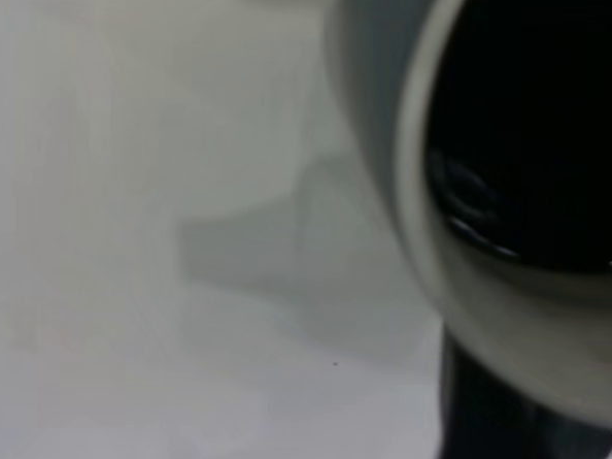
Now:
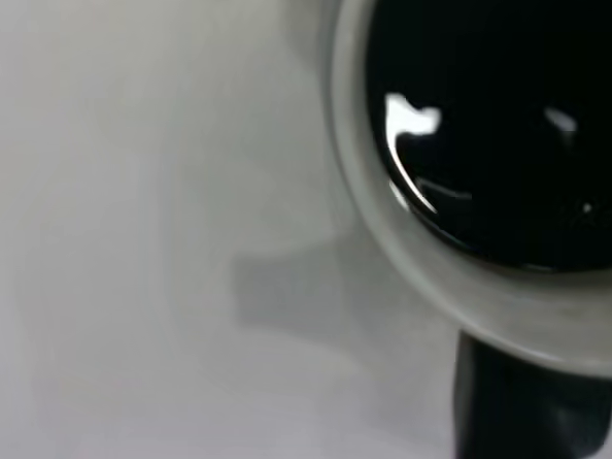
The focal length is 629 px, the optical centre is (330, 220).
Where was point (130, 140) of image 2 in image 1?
out of view
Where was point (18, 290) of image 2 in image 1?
out of view
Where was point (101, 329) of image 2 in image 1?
out of view
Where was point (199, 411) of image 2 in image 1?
out of view
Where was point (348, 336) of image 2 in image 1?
out of view
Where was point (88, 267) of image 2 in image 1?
out of view
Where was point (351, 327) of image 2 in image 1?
out of view
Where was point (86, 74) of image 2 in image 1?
out of view
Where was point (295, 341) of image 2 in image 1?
out of view
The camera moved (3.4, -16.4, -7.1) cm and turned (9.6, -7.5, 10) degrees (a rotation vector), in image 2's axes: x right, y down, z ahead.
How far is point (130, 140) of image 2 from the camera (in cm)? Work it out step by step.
In image 1: out of view, so can't triangulate
Estimated depth ≈ 20.1 cm
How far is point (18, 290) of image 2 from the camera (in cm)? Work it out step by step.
In image 1: out of view, so can't triangulate
Estimated depth ≈ 22.2 cm
